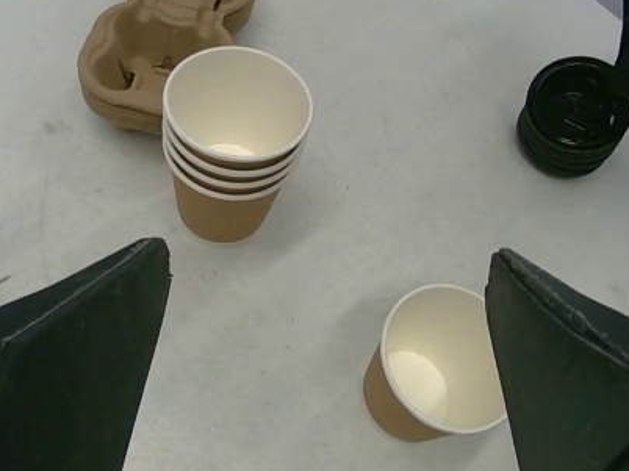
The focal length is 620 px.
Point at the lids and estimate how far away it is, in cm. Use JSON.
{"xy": [576, 115], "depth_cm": 55.6}
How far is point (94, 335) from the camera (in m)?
0.11
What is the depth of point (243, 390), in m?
0.40
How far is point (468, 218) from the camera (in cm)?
52.3
